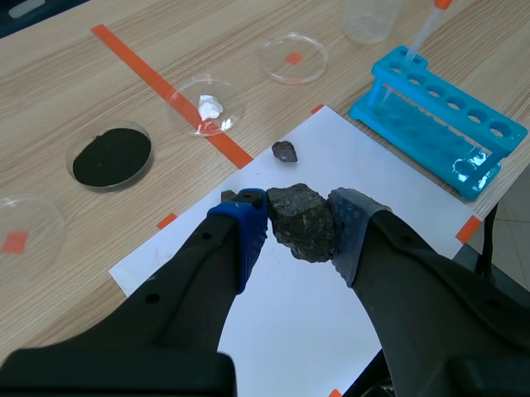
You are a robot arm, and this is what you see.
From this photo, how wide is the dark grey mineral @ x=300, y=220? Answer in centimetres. about 2.7 centimetres
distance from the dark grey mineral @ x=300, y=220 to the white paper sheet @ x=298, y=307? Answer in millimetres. about 159 millimetres
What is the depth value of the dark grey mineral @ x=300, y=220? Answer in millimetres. about 143 millimetres
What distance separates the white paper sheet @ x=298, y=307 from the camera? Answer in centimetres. about 27.9 centimetres
